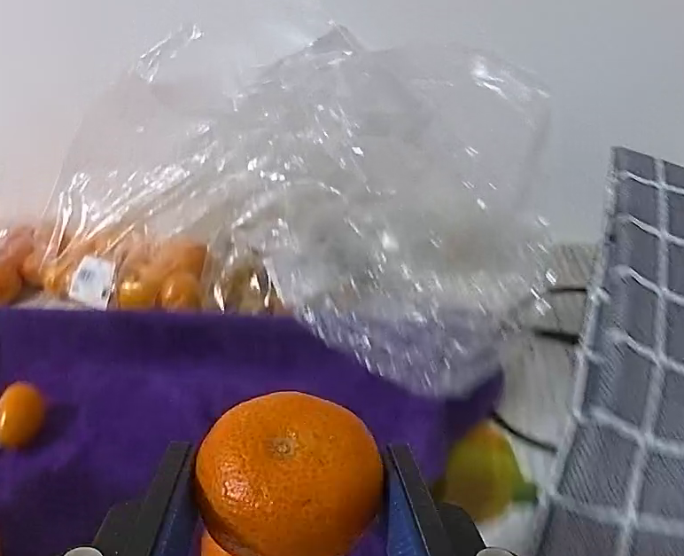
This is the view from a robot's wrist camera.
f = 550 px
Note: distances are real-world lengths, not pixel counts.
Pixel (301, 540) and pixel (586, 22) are 43 centimetres apart.
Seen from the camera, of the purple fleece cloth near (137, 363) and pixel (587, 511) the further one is the purple fleece cloth near (137, 363).
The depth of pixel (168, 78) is 35 centimetres.
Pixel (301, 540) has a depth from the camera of 9 centimetres.
